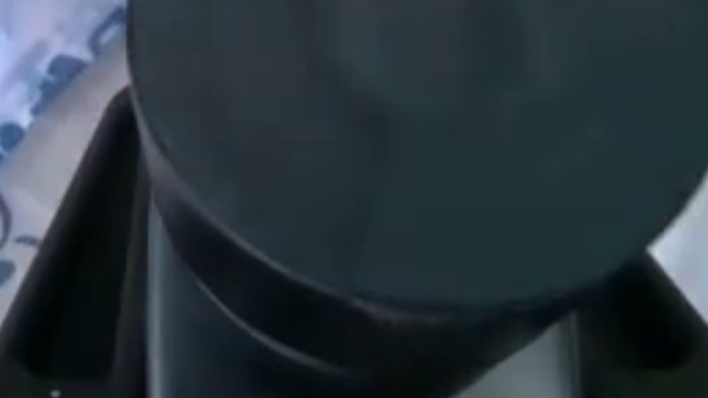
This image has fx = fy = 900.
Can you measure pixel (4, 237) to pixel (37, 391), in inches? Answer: 7 in
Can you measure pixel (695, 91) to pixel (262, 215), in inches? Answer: 1 in
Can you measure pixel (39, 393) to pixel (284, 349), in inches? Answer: 1 in
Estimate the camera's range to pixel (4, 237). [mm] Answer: 237 mm
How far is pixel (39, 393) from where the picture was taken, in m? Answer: 0.08 m
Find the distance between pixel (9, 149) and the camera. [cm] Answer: 24 cm
